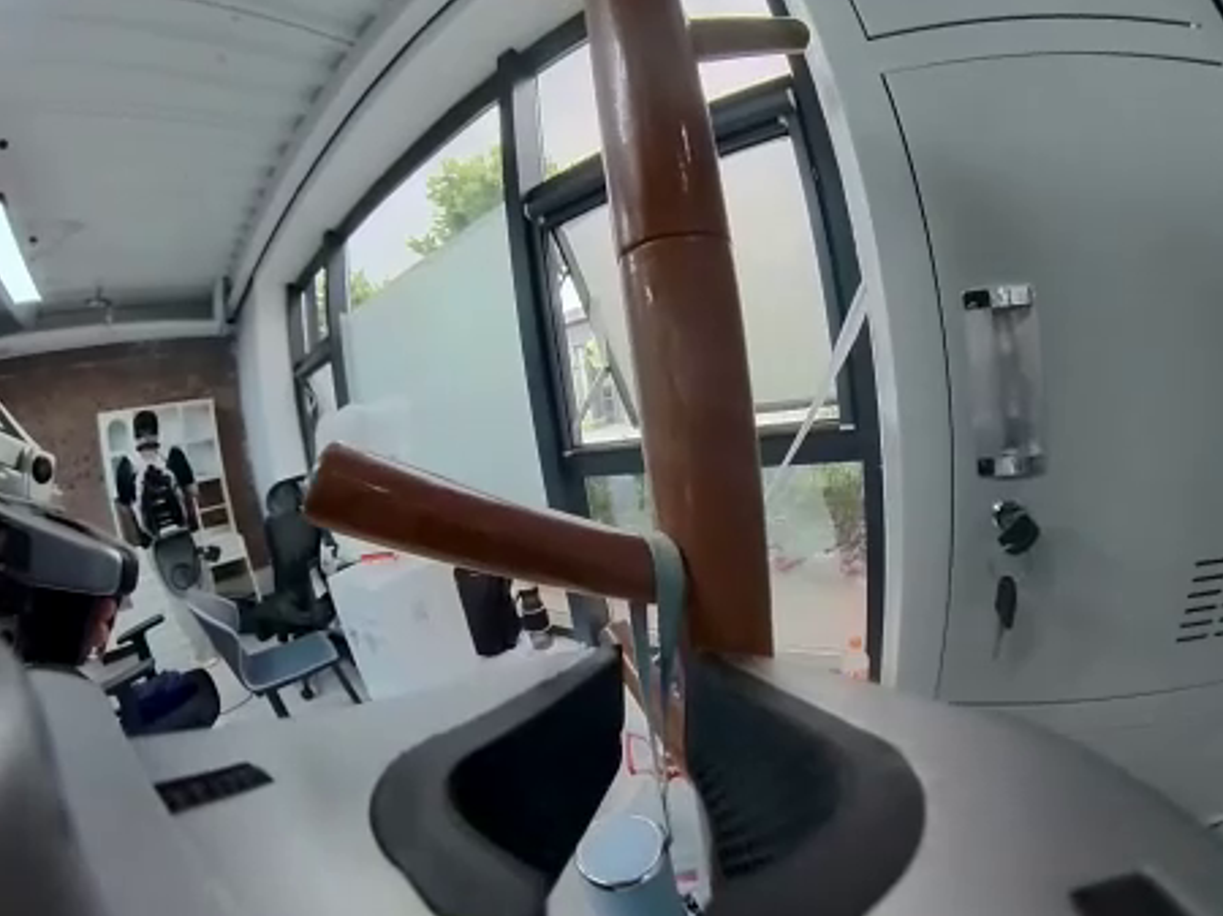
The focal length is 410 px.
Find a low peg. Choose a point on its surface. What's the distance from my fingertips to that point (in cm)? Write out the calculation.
Where the fingertips would meet: pixel (626, 645), depth ≈ 10.7 cm
Low peg: pixel (468, 520), depth ≈ 7.8 cm
Ahead = object depth - fingertip depth = 7.8 - 10.7 = -2.9 cm
Right of the fingertips ≈ -3.0 cm
Down from the fingertips ≈ -3.9 cm
Total distance = √(ahead² + right² + down²) = √((-2.9)² + (-3.0)² + (-3.9)²) = 5.7 cm
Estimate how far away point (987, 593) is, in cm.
20.5
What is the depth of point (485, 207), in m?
1.435
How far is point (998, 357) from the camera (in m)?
0.188
